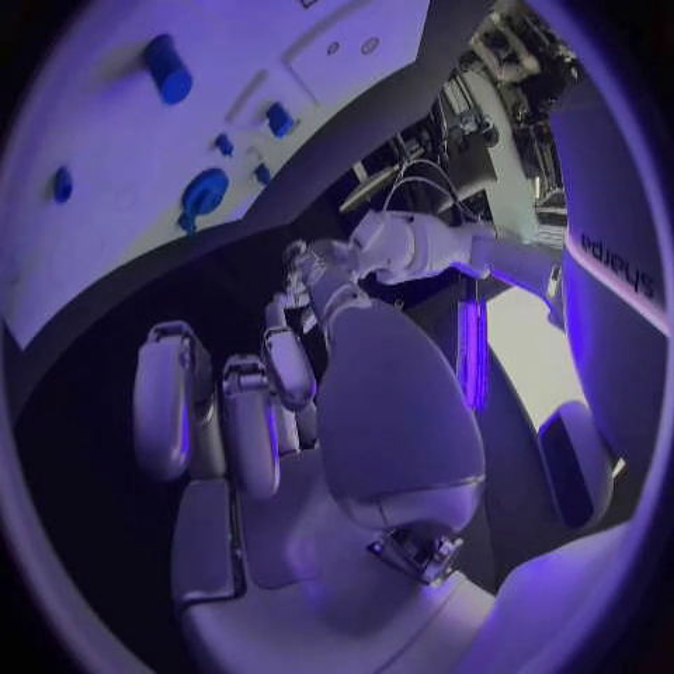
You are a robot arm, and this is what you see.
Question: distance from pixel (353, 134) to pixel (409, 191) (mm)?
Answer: 2158 millimeters

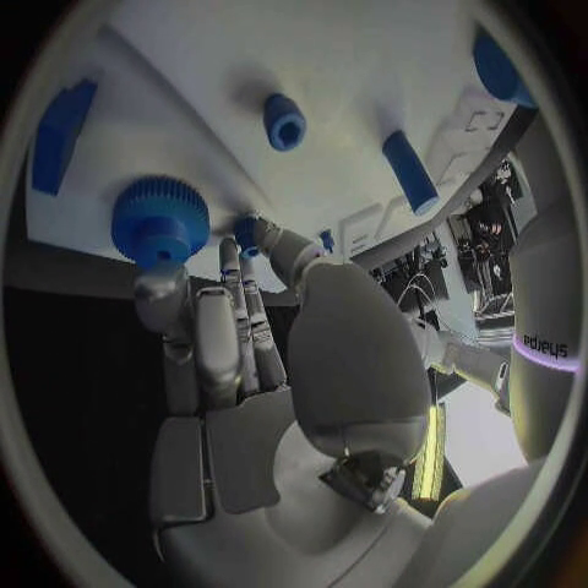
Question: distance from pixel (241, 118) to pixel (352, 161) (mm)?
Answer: 71 millimeters

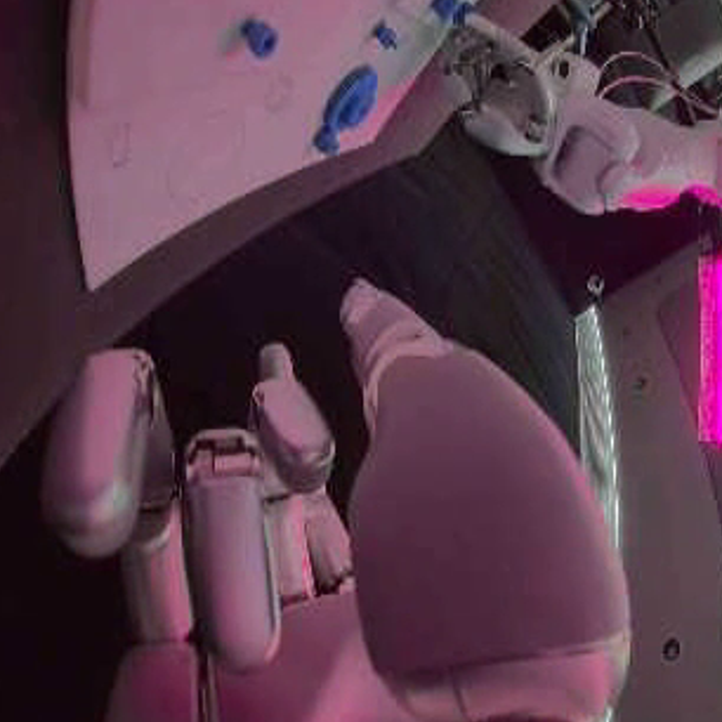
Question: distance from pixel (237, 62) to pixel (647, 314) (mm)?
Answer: 3009 millimeters

